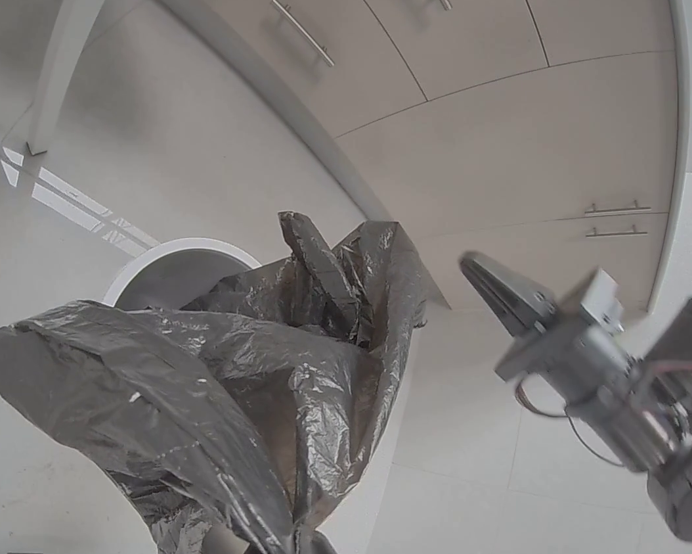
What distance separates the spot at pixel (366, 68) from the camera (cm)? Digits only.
59.8
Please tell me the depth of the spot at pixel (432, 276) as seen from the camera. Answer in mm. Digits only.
1128
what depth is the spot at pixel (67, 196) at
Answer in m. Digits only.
0.396
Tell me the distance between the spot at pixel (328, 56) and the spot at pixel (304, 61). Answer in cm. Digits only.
4.8
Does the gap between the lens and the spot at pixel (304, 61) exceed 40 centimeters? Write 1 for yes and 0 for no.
1
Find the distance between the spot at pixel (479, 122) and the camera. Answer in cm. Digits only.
63.7
